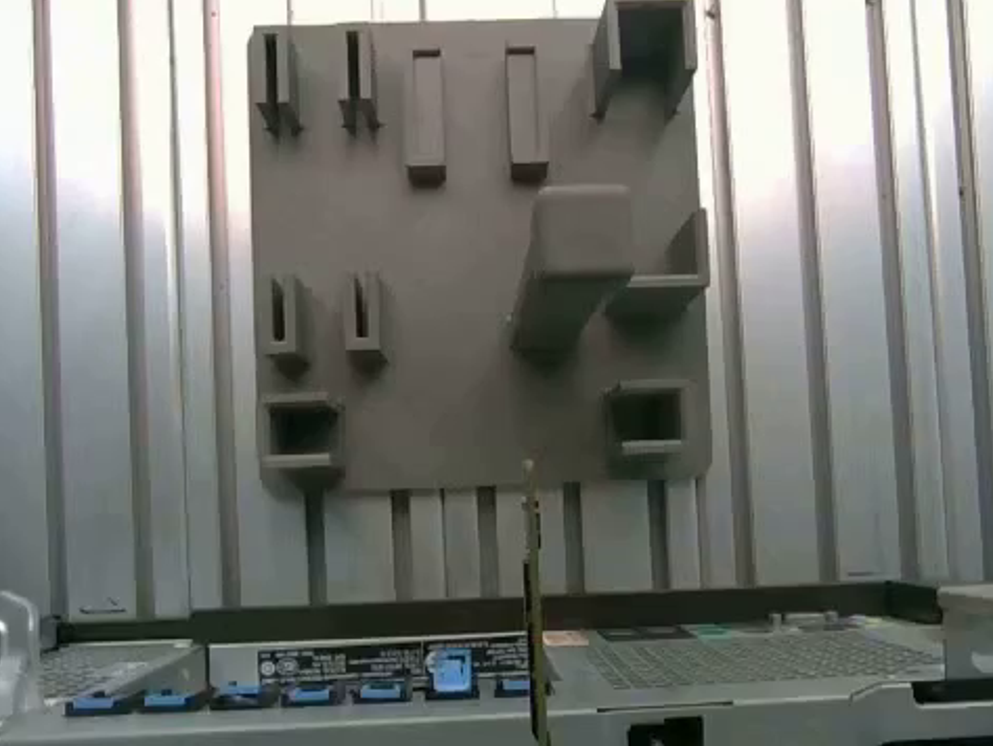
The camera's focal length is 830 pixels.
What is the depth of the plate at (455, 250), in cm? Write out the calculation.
Physical size ≈ 21.6 cm
Edge pixels: (469, 22), (488, 485)
Size in pixels = sqrt((488 - 469)^2 + (485 - 22)^2) = 463 px
Depth = focal length * physical size / size in pixels = 830 * 21.6 / 463 = 38.7 cm
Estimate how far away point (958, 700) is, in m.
0.233
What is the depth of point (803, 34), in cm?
39.8
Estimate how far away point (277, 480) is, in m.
0.381
